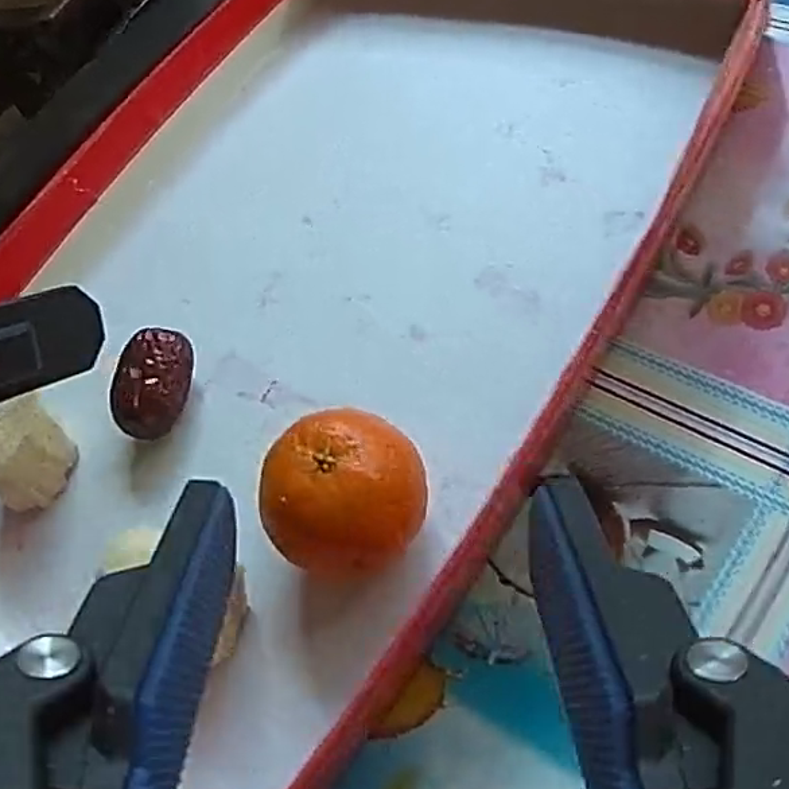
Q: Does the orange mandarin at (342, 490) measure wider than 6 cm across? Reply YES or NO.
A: NO
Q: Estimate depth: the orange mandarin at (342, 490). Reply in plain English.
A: The orange mandarin at (342, 490) appears at a camera distance of 16 cm.
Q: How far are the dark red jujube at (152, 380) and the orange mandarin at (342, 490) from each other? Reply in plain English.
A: The distance from the dark red jujube at (152, 380) to the orange mandarin at (342, 490) is 8 cm.
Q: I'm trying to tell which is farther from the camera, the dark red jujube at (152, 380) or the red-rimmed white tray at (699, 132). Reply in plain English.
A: Of the dark red jujube at (152, 380) and the red-rimmed white tray at (699, 132), the one sitting further away is the dark red jujube.
